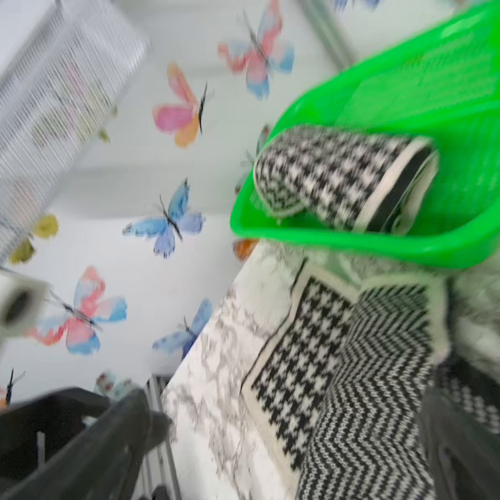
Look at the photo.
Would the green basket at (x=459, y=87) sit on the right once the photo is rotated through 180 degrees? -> no
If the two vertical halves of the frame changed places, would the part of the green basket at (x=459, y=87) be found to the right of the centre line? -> no
